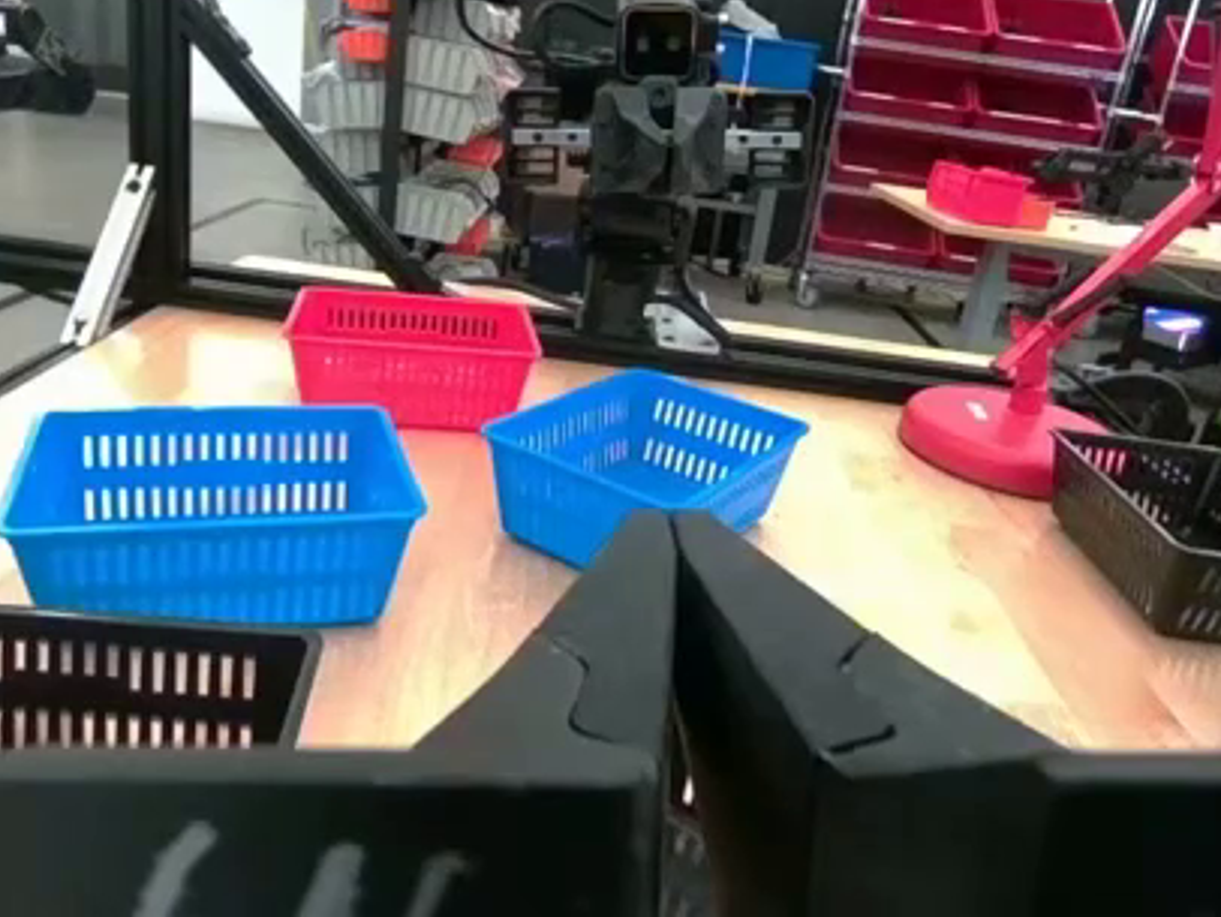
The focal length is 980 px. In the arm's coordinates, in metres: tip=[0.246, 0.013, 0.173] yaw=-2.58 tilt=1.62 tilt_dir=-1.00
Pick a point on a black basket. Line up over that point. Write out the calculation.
Black basket: pixel (1183, 560)
Spot straight below the gripper: below the image
Error right in the image ≈ 0.285 m
Error up in the image ≈ 0.301 m
Image right, in the arm's axes = (cos(yaw), sin(yaw)) = (cos(-2.58), sin(-2.58)) = (-0.846, -0.533)
Image up, in the arm's axes = (-sin(yaw), cos(yaw)) = (0.533, -0.846)
Move = error right · image right + error up · image up = 0.285 · (-0.846, -0.533) + 0.301 · (0.533, -0.846) = (-0.081, -0.407) m
Goal = tip + move = (0.246, 0.013) + (-0.081, -0.407) = (0.165, -0.394) m
Distance to move = √((-0.081)² + (-0.407)²) = 0.415 m
Lined up before the move (within 0.02 m)? 0.415 ≥ 0.02, so no
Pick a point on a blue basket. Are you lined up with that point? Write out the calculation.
Blue basket: pixel (187, 530)
Spot straight below the gripper: below the image
Error right in the image ≈ -0.134 m
Error up in the image ≈ 0.215 m
Image right, in the arm's axes = (cos(yaw), sin(yaw)) = (cos(-2.58), sin(-2.58)) = (-0.846, -0.533)
Image up, in the arm's axes = (-sin(yaw), cos(yaw)) = (0.533, -0.846)
Move = error right · image right + error up · image up = -0.134 · (-0.846, -0.533) + 0.215 · (0.533, -0.846) = (0.228, -0.110) m
Goal = tip + move = (0.246, 0.013) + (0.228, -0.110) = (0.474, -0.097) m
Distance to move = √(0.228² + (-0.110)²) = 0.253 m
Lined up (within 0.02 m)? 0.253 ≥ 0.02, so no
